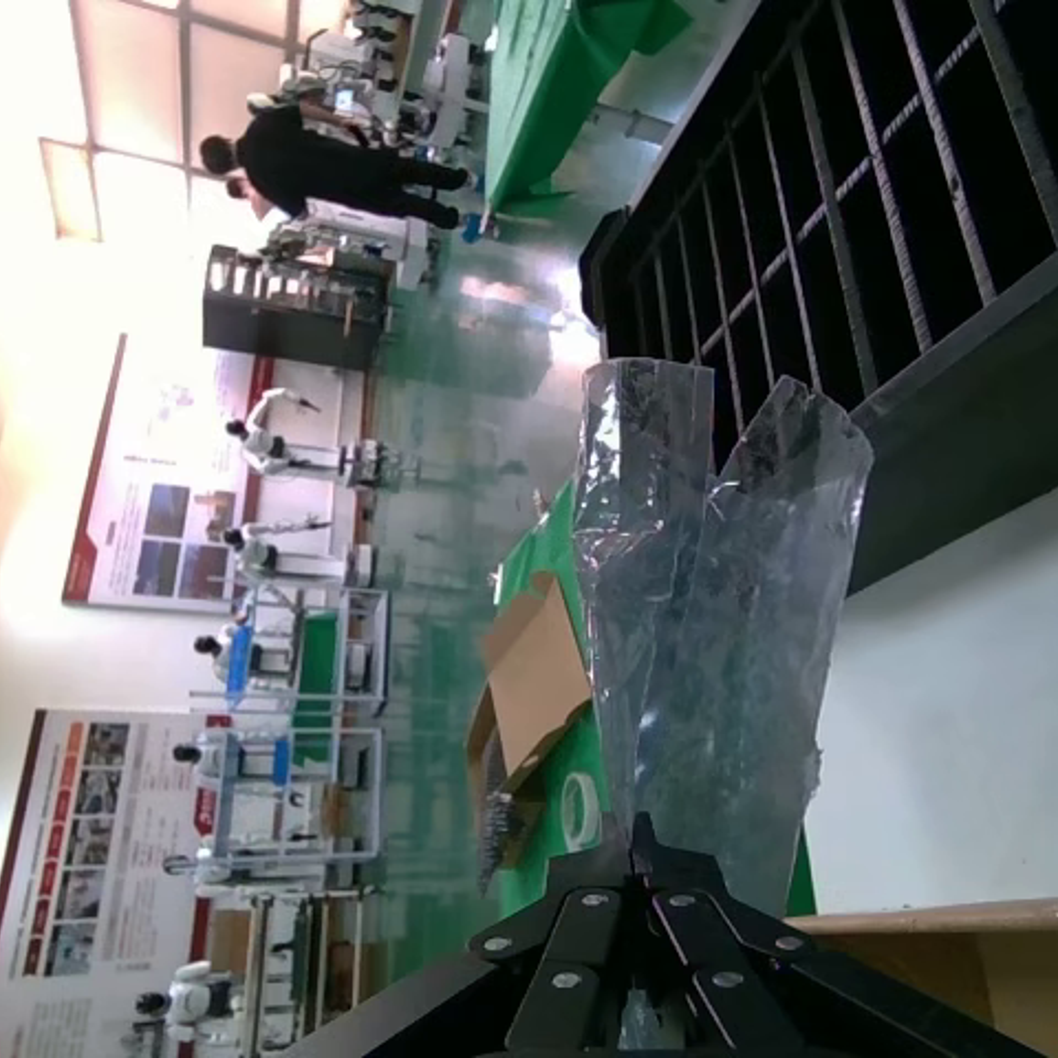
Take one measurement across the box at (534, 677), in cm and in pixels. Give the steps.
Actual span ≈ 43.8 cm
Opposite edges: (507, 865), (549, 573)
Span in the image = sqrt((549 - 507)^2 + (865 - 573)^2) = 295 px
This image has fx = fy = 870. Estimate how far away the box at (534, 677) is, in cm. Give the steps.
Distance from the camera = focal length * actual span / span in the image = 870 * 43.8 / 295 = 129.2 cm
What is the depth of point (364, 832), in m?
6.41
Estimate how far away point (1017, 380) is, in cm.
37.4
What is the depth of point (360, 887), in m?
6.26
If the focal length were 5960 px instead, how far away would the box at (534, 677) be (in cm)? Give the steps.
Distance from the camera = focal length * actual span / span in the image = 5960 * 43.8 / 295 = 884.9 cm
